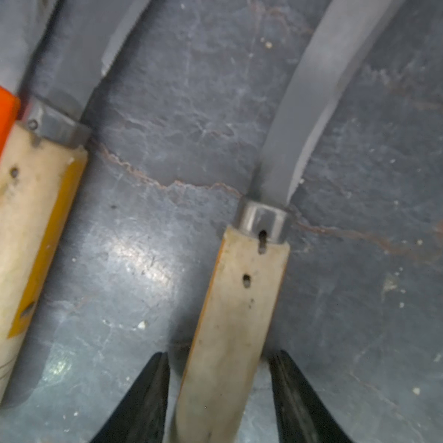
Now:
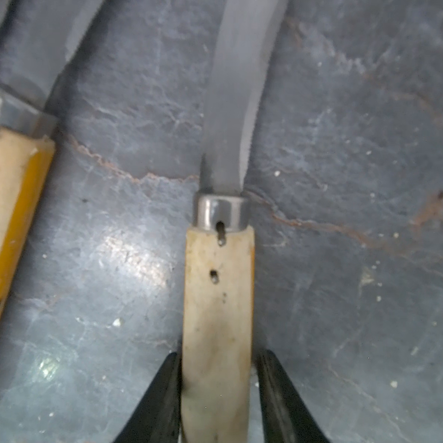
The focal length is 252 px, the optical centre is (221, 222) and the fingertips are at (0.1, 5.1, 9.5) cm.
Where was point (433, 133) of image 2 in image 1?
out of view
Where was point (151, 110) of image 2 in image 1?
[179, 120]
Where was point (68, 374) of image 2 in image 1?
[93, 375]
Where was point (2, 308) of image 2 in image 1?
[33, 309]
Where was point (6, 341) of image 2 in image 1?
[35, 342]
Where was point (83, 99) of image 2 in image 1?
[114, 110]
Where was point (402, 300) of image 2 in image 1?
[426, 307]
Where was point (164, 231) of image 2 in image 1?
[189, 236]
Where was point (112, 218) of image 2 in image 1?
[139, 224]
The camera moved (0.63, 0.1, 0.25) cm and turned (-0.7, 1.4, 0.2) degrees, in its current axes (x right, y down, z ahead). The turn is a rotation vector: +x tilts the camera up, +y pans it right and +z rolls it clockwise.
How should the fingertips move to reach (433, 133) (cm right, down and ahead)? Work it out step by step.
Match in image 1: out of view, so can't triangulate
Depth by eye ≈ 7.6 cm
Right of the camera ≈ 6.5 cm
Down from the camera ≈ -2.5 cm
From the fingertips = (right, down, depth) - fingertips = (6.5, -2.5, 7.6) - (0.1, 5.1, 9.5) = (6.4, -7.6, -1.9) cm
Between the fingers? no
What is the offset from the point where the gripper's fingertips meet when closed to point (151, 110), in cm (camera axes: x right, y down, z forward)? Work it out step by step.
Match in image 1: (179, 120)
Lens distortion: small
Corrected for the turn = (179, 120) rotated by (0.7, -1.4, -0.2) degrees = (172, 116)
Shift in x = 172 - 151 = 21 px
Pixels from centre = 172 - 221 = -49 px
Depth = (focal length * move right - pixels from centre * move ahead) / shift = (252 * 0.63 - (-49) * 0.25) / 21 = (158.76 - (-12.25)) / 21 = 171.01 / 21 = 8.1 cm
Right of the camera ≈ -2.3 cm
Down from the camera ≈ -3.4 cm
From the fingertips = (right, down, depth) - fingertips = (-2.3, -3.4, 8.1) - (0.1, 5.1, 9.5) = (-2.4, -8.5, -1.4) cm
Between the fingers? no
